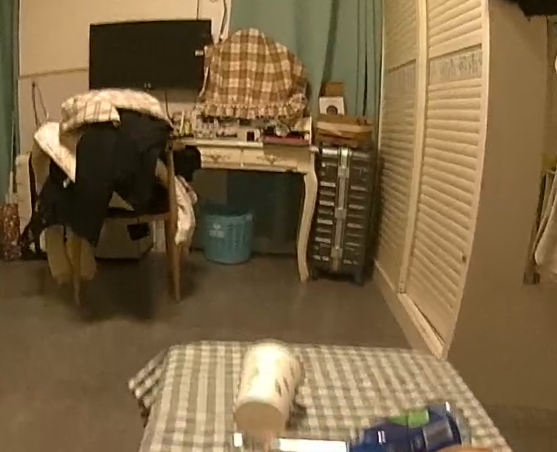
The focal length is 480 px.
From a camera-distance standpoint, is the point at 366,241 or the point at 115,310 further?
the point at 366,241

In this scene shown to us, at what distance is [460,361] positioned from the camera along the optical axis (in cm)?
145.2

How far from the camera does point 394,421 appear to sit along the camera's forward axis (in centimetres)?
38.9

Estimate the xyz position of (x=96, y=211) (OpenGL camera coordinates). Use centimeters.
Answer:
(-66.5, 7.3, -170.1)

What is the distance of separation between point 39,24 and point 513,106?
2805mm

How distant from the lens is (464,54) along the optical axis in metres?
1.584

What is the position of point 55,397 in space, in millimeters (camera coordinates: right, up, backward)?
(-678, -510, -1280)

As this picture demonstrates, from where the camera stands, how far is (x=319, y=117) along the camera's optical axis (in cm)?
252.0

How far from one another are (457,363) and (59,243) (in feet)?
5.633

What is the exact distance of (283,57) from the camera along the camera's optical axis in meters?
2.669

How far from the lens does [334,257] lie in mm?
2557

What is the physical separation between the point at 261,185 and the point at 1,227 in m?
1.575

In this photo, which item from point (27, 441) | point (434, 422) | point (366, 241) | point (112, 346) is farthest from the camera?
point (366, 241)

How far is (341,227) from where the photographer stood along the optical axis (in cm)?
252.0

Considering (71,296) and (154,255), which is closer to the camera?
(71,296)

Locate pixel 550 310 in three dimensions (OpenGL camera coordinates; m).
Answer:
(0.914, -0.210, -1.400)

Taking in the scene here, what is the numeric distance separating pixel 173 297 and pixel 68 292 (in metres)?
0.521

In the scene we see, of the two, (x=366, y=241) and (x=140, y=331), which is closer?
(x=140, y=331)

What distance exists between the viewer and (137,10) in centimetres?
270.4

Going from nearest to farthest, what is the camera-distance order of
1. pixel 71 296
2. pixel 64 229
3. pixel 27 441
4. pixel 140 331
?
pixel 27 441 → pixel 140 331 → pixel 64 229 → pixel 71 296

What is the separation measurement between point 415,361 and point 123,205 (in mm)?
1474

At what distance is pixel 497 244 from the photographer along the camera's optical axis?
53.53 inches

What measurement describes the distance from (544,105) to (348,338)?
47.01 inches
